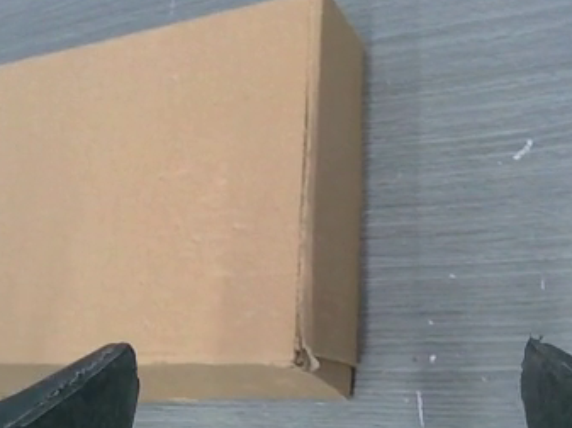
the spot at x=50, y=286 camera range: 14 inches
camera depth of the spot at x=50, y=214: 15 inches
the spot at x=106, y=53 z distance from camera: 15 inches
